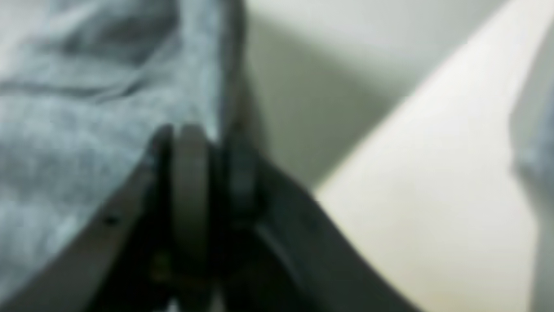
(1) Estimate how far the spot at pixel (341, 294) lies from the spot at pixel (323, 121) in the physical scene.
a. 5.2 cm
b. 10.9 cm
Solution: b
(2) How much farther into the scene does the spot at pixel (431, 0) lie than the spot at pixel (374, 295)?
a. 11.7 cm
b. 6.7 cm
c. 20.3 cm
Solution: a
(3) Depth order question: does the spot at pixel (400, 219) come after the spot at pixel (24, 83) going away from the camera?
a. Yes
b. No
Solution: a
